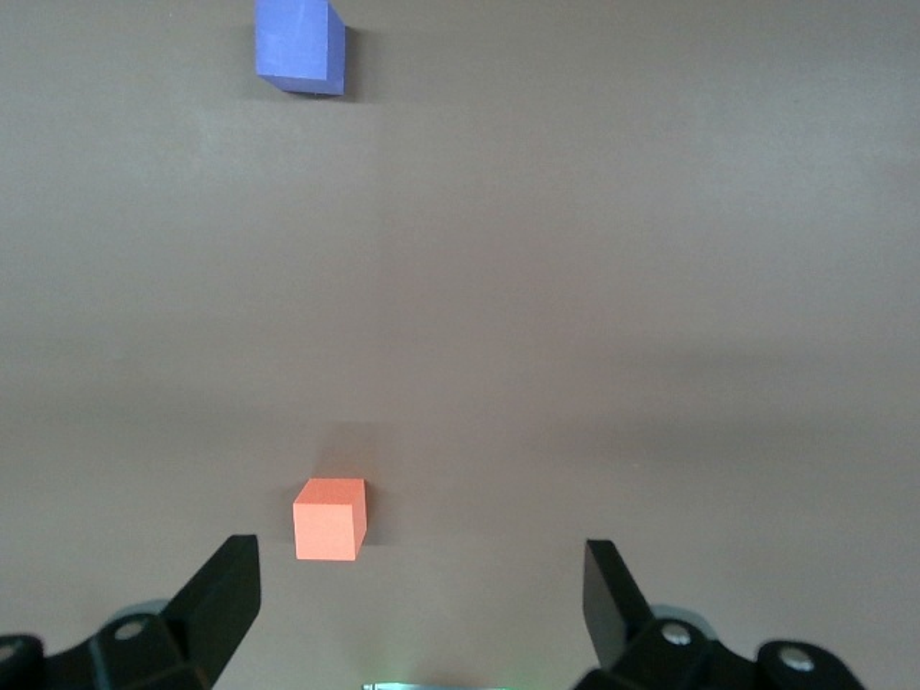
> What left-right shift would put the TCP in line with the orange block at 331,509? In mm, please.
Approximately 118 mm left.
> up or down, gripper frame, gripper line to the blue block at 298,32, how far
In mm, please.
I'd say 282 mm up.
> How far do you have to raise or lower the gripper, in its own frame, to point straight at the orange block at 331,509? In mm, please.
It's 147 mm down in the gripper's frame.
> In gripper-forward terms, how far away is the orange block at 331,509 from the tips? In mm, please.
376 mm more.
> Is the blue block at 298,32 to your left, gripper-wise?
yep
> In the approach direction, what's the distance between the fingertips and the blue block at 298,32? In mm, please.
Roughly 323 mm.
